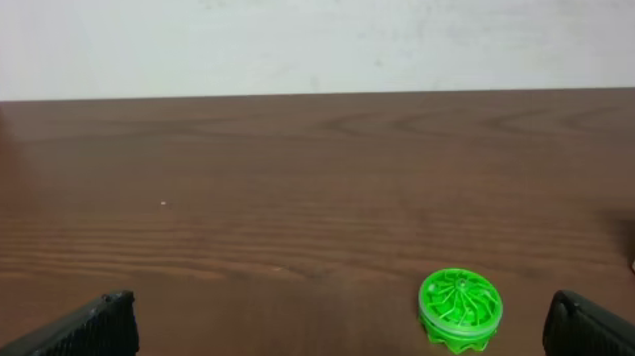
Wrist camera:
From the viewpoint of this photo, point <127, 121> is 572 mm away.
Seen from the camera, point <210, 132> lies at a depth of 532 mm.
Between point <169, 95> and point <355, 298>, the more distant from the lens is point <169, 95>.
The real-world distance between point <127, 121> and point <131, 332> is approximately 529 mm.
The depth of point <258, 317> minus the depth of point <131, 332> comes out to 201 mm.
Along the camera's viewing axis, point <474, 331> is 254 mm out.
A straight line from point <474, 331> to point <258, 317> would be 141 mm long.
